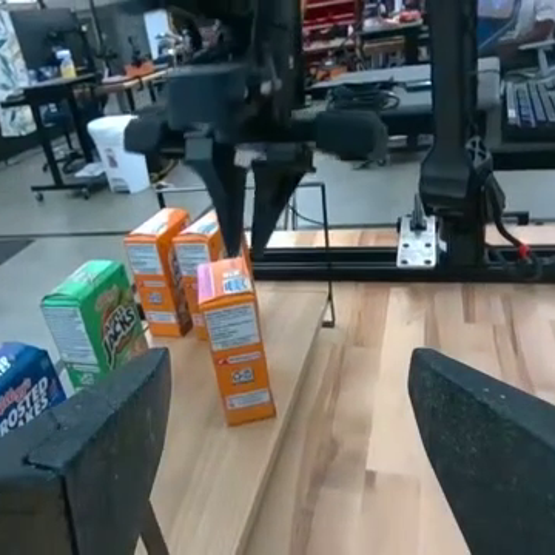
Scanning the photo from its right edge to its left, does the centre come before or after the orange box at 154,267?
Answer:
Before.
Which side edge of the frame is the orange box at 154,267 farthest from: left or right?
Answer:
Right.
